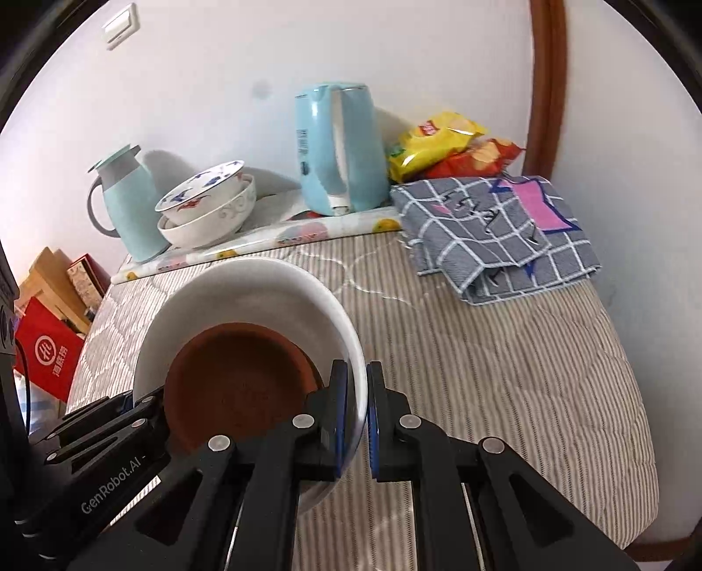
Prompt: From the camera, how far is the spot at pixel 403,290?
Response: The camera is separated from the spot at pixel 403,290 by 31.5 cm.

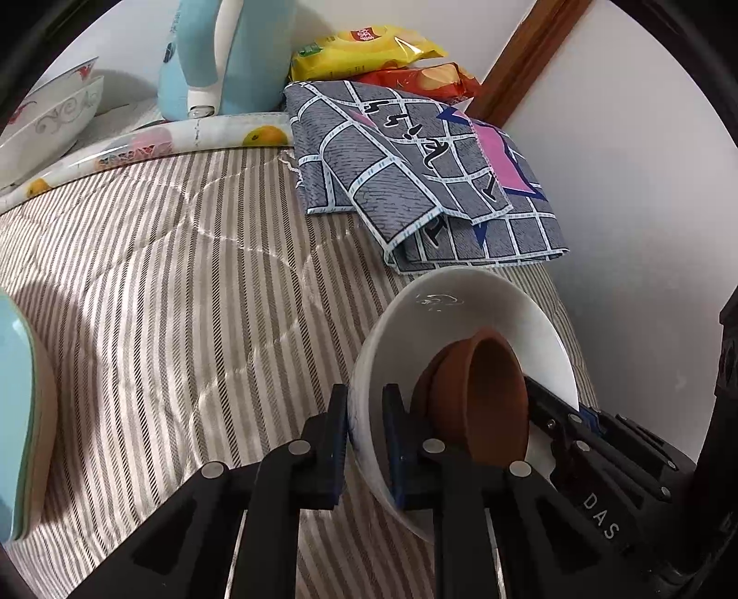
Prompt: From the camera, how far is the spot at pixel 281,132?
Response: The camera is separated from the spot at pixel 281,132 by 19.3 cm.

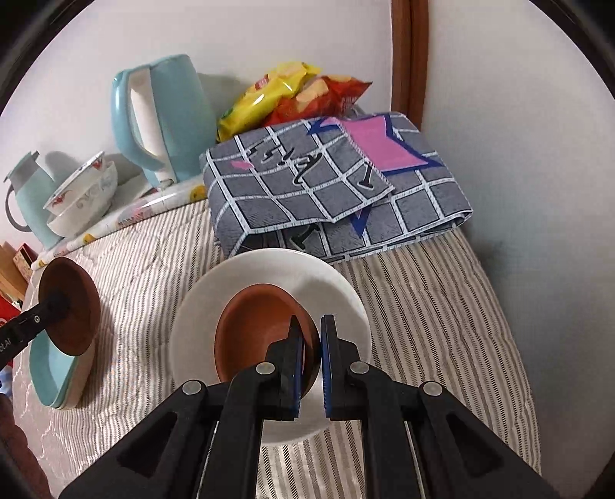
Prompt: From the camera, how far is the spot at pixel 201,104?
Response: The camera is separated from the spot at pixel 201,104 by 26.1 cm.

